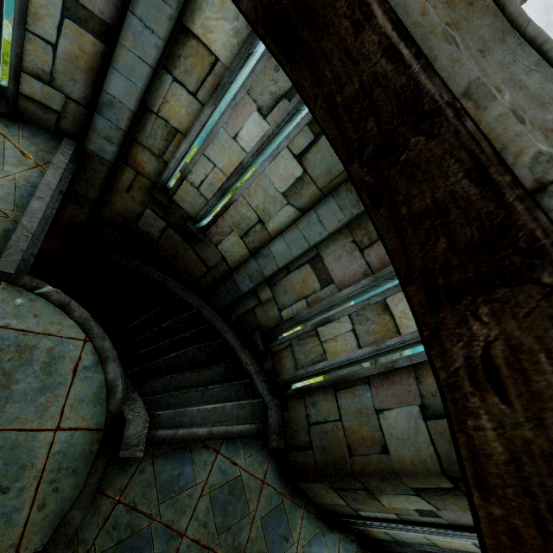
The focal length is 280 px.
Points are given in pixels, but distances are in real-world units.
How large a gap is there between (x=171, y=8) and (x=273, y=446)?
616 cm

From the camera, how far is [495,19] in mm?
878

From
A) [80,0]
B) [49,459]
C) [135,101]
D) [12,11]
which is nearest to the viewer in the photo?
[49,459]

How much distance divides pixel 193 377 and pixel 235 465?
4.89 feet

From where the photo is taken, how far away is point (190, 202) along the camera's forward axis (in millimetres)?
5375

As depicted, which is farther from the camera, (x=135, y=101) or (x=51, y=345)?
(x=135, y=101)

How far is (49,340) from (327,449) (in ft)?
13.0

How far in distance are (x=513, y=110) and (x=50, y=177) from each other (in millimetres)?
5384

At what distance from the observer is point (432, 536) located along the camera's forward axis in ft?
12.4

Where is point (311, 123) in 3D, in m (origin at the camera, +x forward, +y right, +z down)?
(3.90, 0.49, -2.17)

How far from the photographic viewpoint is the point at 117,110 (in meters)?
4.21

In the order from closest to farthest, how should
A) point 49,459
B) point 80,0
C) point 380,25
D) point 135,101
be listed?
point 380,25 < point 49,459 < point 80,0 < point 135,101

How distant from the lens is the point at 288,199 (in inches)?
179

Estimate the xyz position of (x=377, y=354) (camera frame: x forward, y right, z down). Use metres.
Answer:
(3.93, 1.43, 1.11)

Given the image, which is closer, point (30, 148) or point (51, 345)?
point (51, 345)

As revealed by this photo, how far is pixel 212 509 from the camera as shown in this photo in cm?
368

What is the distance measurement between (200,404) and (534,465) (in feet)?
14.8

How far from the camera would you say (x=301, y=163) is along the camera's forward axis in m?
4.21

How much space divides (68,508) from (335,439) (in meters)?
3.19

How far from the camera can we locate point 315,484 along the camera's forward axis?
4199 millimetres

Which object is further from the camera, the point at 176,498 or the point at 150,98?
the point at 150,98

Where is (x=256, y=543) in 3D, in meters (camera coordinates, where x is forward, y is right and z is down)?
(3.85, -0.28, 3.71)

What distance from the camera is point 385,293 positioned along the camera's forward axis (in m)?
3.81
